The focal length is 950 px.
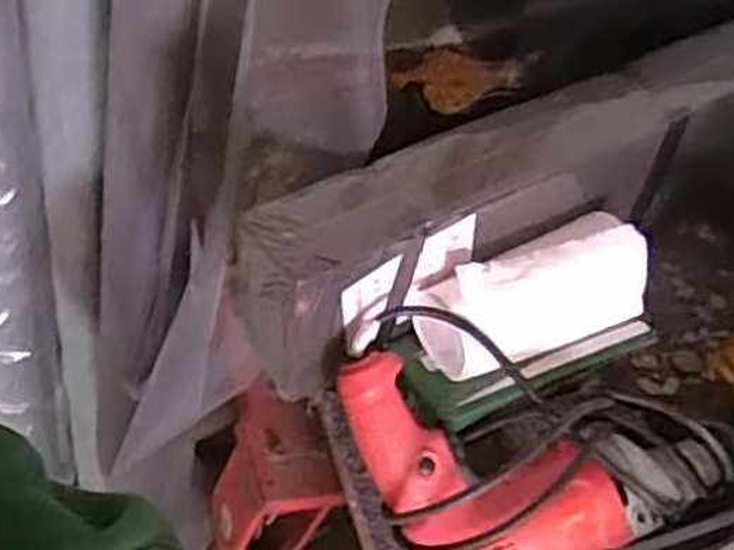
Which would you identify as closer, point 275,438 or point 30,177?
point 275,438

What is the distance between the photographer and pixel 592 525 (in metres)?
0.607

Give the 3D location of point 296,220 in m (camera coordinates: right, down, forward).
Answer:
(-0.043, -0.033, 0.580)

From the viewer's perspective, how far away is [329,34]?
0.927 meters

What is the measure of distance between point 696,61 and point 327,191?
323 millimetres

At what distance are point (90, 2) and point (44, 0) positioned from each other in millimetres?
38

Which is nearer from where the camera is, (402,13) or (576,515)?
(576,515)

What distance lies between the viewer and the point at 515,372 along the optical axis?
0.644 m

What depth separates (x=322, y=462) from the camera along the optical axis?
0.755 m

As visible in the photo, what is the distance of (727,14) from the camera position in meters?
0.776

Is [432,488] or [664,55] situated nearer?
[432,488]

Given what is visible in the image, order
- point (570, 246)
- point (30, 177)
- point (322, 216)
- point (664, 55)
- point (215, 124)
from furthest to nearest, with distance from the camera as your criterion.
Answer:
point (215, 124), point (30, 177), point (664, 55), point (570, 246), point (322, 216)

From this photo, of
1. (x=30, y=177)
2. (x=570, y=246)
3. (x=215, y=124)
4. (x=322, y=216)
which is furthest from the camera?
(x=215, y=124)

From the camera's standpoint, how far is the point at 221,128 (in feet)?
3.352

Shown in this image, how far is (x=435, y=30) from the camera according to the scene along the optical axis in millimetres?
1055

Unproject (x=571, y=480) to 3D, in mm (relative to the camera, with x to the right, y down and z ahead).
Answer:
(131, 131, 608)

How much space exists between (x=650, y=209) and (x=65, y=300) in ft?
1.870

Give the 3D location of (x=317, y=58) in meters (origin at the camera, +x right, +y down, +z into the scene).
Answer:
(-0.049, -0.215, 0.945)

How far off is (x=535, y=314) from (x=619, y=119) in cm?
15.7

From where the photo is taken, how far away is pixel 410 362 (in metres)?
0.663

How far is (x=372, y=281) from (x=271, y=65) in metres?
0.425

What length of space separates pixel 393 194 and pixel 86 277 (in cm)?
44.9

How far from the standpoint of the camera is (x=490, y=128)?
680mm
